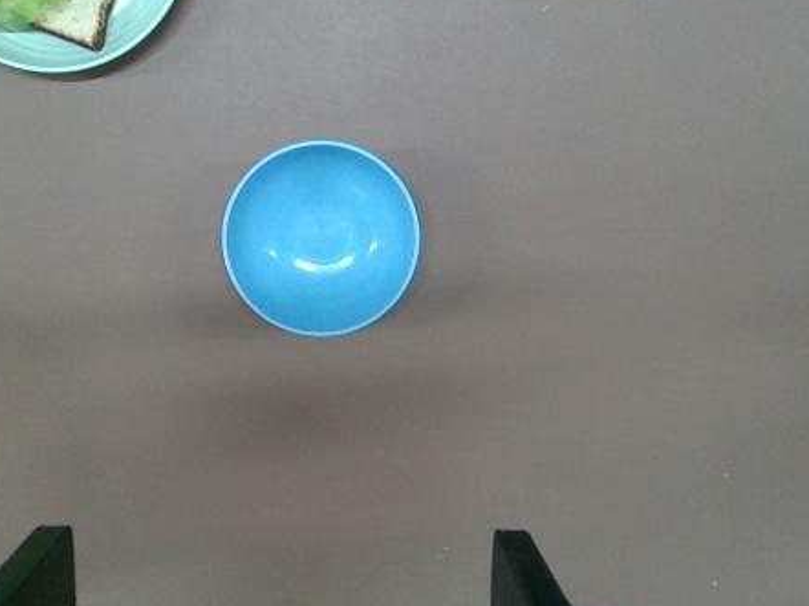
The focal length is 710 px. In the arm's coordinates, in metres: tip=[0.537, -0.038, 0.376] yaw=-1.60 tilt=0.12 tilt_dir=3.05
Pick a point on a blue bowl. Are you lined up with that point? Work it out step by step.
Blue bowl: at (319, 240)
Where the gripper would land: (321, 256)
Offset right in the image ≈ -0.001 m
Offset up in the image ≈ 0.012 m
Image right, in the arm's axes = (cos(yaw), sin(yaw)) = (cos(-1.60), sin(-1.60)) = (-0.029, -1.000)
Image up, in the arm's axes = (-sin(yaw), cos(yaw)) = (1.000, -0.029)
Move = offset right * image right + offset up * image up = -0.001 * (-0.029, -1.000) + 0.012 * (1.000, -0.029) = (0.012, 0.001) m
Target = tip + move = (0.537, -0.038) + (0.012, 0.001) = (0.549, -0.037) m
Distance to move = sqrt(0.012^2 + 0.001^2) = 0.012 m
Lined up (within 0.02 m)? 0.012 < 0.02, so yes
